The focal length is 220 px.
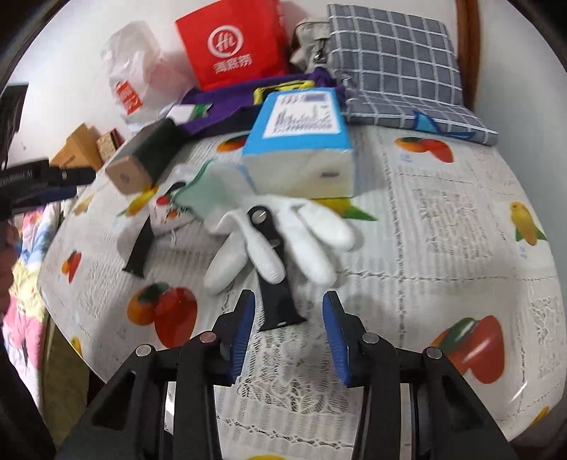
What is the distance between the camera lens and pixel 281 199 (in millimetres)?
180

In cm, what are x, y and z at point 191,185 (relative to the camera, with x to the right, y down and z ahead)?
(-10.7, -6.1, 21.9)

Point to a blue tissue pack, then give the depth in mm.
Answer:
(301, 141), 158 mm

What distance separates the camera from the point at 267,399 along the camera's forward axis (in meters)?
0.11

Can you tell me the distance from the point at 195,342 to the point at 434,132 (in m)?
0.36

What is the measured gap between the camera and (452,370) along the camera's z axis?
0.156 ft

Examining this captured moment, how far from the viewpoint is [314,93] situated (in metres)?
0.22

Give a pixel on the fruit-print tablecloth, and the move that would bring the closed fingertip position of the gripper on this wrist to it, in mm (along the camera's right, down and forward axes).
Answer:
(442,219), offset (138, -55, 31)

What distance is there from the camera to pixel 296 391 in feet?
0.36

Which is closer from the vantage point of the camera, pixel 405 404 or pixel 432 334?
pixel 405 404

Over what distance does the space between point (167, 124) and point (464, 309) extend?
432 mm

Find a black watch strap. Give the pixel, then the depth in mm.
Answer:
(274, 283), 143 mm

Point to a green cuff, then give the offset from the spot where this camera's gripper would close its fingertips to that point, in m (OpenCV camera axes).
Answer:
[214,187], offset (-0.078, -0.092, 0.084)

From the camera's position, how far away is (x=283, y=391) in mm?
112

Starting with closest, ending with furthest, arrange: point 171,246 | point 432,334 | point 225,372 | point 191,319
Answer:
point 225,372 < point 432,334 < point 191,319 < point 171,246

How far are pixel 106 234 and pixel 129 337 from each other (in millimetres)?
176

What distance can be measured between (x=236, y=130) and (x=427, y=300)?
334 millimetres

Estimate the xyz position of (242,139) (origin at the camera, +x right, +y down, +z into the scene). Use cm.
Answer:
(-6.7, -14.8, 29.0)

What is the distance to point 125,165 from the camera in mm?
228

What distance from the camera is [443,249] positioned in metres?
0.14

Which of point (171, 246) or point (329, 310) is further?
point (171, 246)
